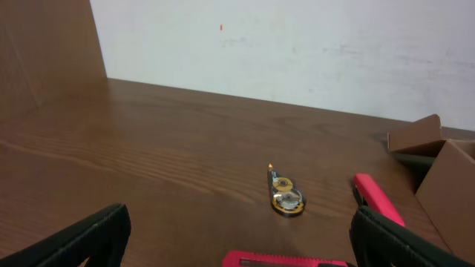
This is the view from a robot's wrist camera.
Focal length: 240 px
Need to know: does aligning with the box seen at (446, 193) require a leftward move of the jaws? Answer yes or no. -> no
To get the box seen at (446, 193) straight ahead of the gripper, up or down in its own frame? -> down
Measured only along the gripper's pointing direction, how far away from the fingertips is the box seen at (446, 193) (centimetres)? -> 16.2 cm
